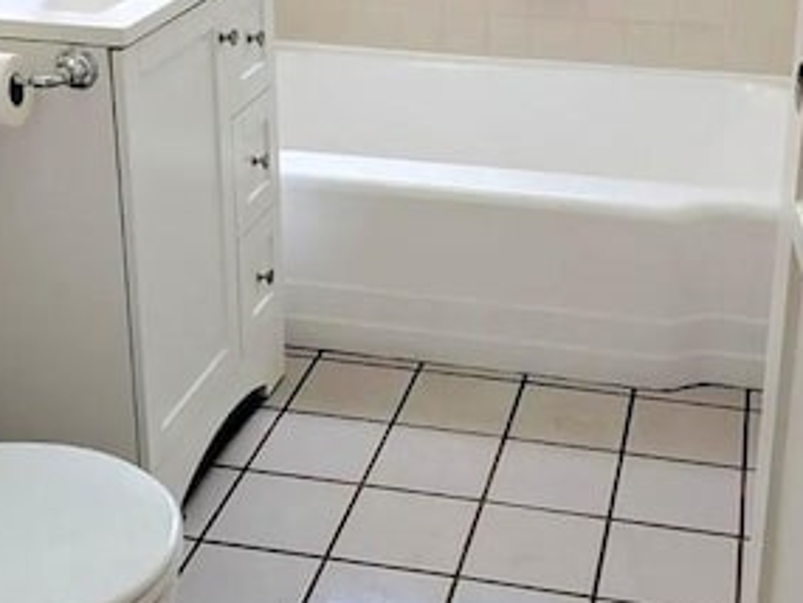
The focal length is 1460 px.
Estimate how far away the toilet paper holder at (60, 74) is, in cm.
205.7
